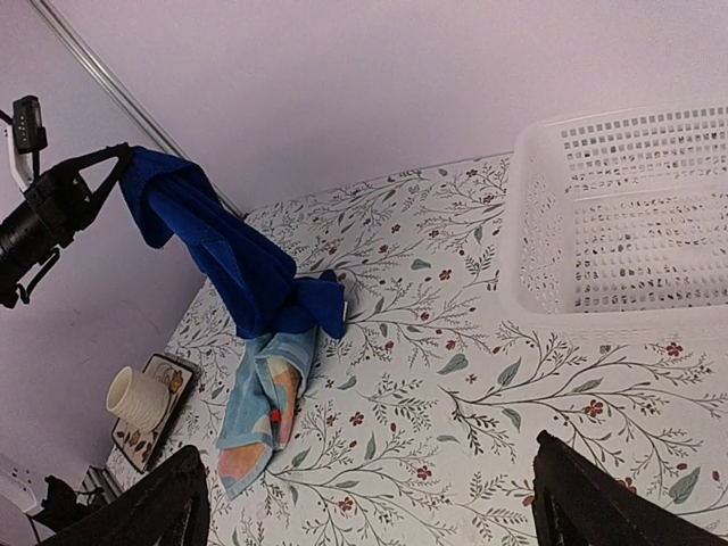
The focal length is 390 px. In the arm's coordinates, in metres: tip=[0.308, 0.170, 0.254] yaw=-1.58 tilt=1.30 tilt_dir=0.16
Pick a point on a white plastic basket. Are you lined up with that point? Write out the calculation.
White plastic basket: pixel (615, 236)
Where the gripper would land if lowered vertically: (532, 530)
Error right in the image ≈ 0.170 m
Error up in the image ≈ 0.251 m
Image right, in the arm's axes = (cos(yaw), sin(yaw)) = (cos(-1.58), sin(-1.58)) = (-0.009, -1.000)
Image up, in the arm's axes = (-sin(yaw), cos(yaw)) = (1.000, -0.009)
Move = error right × image right + error up × image up = 0.170 × (-0.009, -1.000) + 0.251 × (1.000, -0.009) = (0.249, -0.172) m
Goal = tip + move = (0.308, 0.170) + (0.249, -0.172) = (0.557, -0.002) m
Distance to move = √(0.249² + (-0.172)²) = 0.303 m
Lined up (within 0.02 m)? 0.303 ≥ 0.02, so no
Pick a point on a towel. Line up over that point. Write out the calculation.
Towel: pixel (171, 198)
Where the gripper would land if lowered vertically: (532, 530)
Error right in the image ≈ -0.199 m
Error up in the image ≈ 0.263 m
Image right, in the arm's axes = (cos(yaw), sin(yaw)) = (cos(-1.58), sin(-1.58)) = (-0.009, -1.000)
Image up, in the arm's axes = (-sin(yaw), cos(yaw)) = (1.000, -0.009)
Move = error right × image right + error up × image up = -0.199 × (-0.009, -1.000) + 0.263 × (1.000, -0.009) = (0.265, 0.197) m
Goal = tip + move = (0.308, 0.170) + (0.265, 0.197) = (0.573, 0.367) m
Distance to move = √(0.265² + 0.197²) = 0.330 m
Lined up already (within 0.02 m)? 0.330 ≥ 0.02, so no
